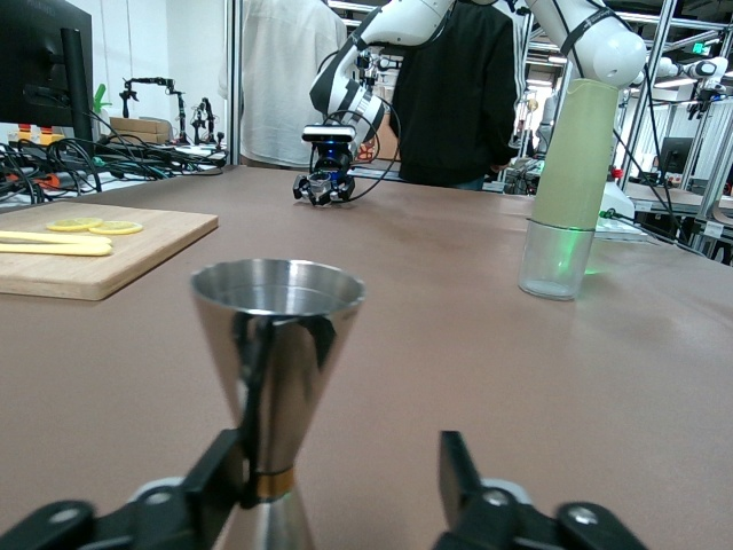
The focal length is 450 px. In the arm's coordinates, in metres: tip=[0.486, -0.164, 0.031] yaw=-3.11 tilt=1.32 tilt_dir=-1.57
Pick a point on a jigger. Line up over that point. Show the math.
Jigger: pixel (278, 334)
Going straight down, the gripper lands at: (336, 536)
Gap right in the picture ≈ -0.016 m
Gap up in the picture ≈ -0.040 m, after correcting for the viewing angle (in raw pixels, the point is above the landing spot)
Picture right, in the arm's axes = (cos(yaw), sin(yaw)) = (cos(-3.11), sin(-3.11)) = (-1.000, -0.032)
Picture up, in the arm's axes = (-sin(yaw), cos(yaw)) = (0.032, -1.000)
Move = gap right × picture right + gap up × picture up = -0.016 × (-1.000, -0.032) + (-0.040) × (0.032, -1.000) = (0.015, 0.041) m
Goal = tip + move = (0.486, -0.164) + (0.015, 0.041) = (0.501, -0.123) m
Distance to move = √(0.015² + 0.041²) = 0.044 m
Lined up before moving (within 0.02 m)? 0.044 ≥ 0.02, so no
